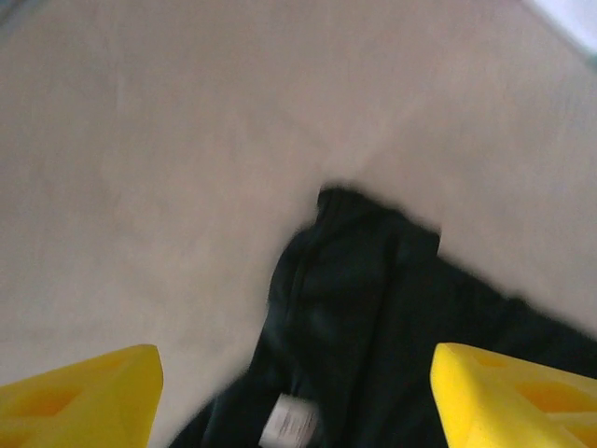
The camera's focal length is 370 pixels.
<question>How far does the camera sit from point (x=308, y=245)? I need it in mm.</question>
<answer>Somewhere near 262 millimeters.</answer>
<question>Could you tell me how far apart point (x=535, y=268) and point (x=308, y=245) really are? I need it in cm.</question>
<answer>roughly 21 centimeters</answer>
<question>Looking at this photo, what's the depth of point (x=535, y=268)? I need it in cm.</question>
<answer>Depth: 31 centimeters.</answer>
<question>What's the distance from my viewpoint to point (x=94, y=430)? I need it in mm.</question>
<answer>Around 64 millimeters.</answer>
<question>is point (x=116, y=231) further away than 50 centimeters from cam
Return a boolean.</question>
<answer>false</answer>
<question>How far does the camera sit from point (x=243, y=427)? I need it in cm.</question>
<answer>25 centimeters, roughly.</answer>
